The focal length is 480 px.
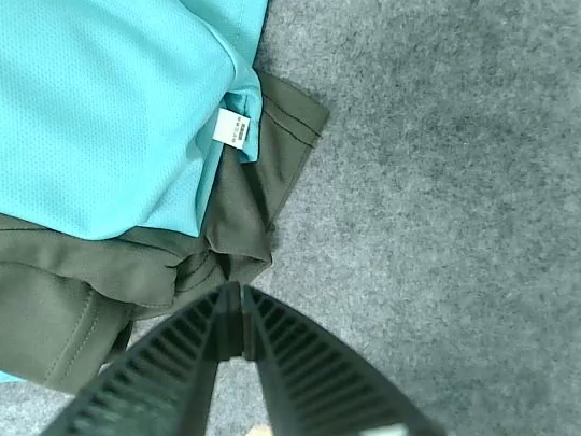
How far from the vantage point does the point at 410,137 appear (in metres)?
0.216

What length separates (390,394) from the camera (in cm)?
8.8

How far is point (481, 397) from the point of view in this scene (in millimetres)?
234

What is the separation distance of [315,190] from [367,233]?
3.1 cm

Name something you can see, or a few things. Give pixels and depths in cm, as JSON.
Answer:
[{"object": "folded teal shirt", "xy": [68, 96], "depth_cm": 16.6}, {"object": "white tag", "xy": [237, 130], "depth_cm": 19.3}, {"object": "dark olive shirt", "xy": [25, 290], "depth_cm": 18.2}]

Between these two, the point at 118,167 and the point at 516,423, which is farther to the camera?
the point at 516,423

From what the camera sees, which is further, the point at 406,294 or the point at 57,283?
the point at 406,294

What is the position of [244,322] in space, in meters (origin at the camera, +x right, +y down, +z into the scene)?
(-0.011, 0.026, 0.120)

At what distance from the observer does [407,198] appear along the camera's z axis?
8.69 inches

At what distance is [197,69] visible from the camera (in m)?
0.178

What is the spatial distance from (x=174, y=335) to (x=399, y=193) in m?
0.141

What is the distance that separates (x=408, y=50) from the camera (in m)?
0.210

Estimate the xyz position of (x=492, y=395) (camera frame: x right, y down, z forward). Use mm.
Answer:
(95, 83, 234)

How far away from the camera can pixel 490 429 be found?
236mm

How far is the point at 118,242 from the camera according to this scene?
18.1cm

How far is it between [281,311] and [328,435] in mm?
41

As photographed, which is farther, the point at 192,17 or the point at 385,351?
the point at 385,351

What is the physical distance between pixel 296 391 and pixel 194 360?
0.023 meters
